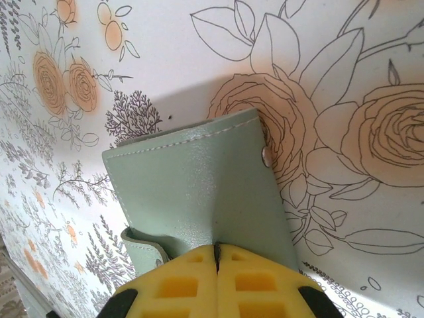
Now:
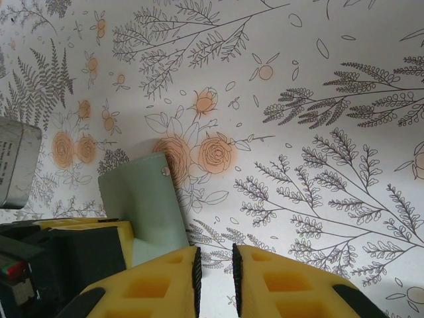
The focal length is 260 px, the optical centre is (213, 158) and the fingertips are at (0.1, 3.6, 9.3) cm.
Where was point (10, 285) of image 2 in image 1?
out of view
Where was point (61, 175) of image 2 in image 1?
[56, 126]
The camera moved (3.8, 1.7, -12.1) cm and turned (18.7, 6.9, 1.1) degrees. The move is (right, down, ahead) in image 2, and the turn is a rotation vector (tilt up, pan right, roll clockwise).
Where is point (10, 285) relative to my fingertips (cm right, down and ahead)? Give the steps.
Match in image 1: out of view, so can't triangulate
Depth by eye ≈ 10.5 cm
Right of the camera = (x − centre x) × depth / focal length = (10 − 213) × 10.5 / 260 = -8.2 cm
Down from the camera = (y − centre y) × depth / focal length = (285 − 158) × 10.5 / 260 = 5.1 cm
From the fingertips = (right, down, depth) − fingertips = (-8.2, 5.1, 10.5) − (0.1, 3.6, 9.3) = (-8.3, 1.5, 1.2) cm
Between the fingers? no
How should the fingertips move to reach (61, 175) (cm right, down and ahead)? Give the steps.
Match in image 1: (56, 126)
Lens distortion: small
Without the rotation = (56, 126) rotated by (-18.7, -6.9, -1.1) degrees = (7, 217)
Shift in x = 7 − 61 = -54 px
Pixels from centre = 7 − 213 = -206 px
Depth = (focal length × move right − pixels from centre × move ahead) / shift = (260 × 3.8 − (-206) × (-12.1)) / (-54) = (988 − 2492.6) / (-54) = -1504.6 / (-54) = 27.9 cm
Right of the camera ≈ -16.6 cm
Down from the camera ≈ 1.9 cm
From the fingertips = (right, down, depth) − fingertips = (-16.6, 1.9, 27.9) − (0.1, 3.6, 9.3) = (-16.7, -1.7, 18.6) cm
Between the fingers? no
